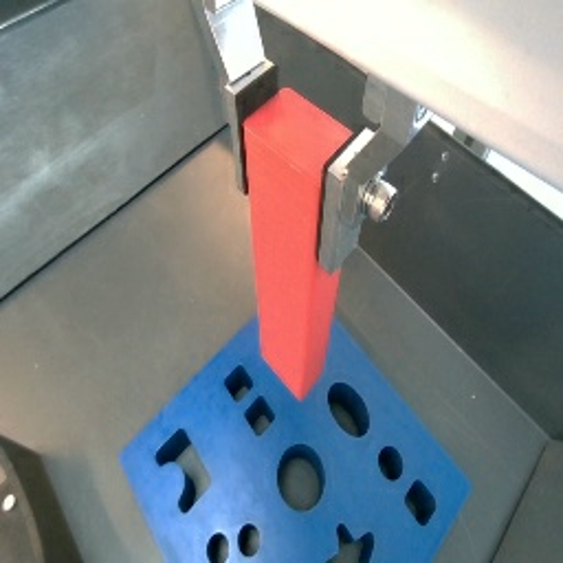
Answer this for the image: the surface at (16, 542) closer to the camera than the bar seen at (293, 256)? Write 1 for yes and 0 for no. 0
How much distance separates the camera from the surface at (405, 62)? About 0.075 metres
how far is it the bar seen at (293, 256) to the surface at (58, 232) About 0.444 metres
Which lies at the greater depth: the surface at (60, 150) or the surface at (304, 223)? The surface at (60, 150)
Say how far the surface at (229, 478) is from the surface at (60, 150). About 0.399 metres
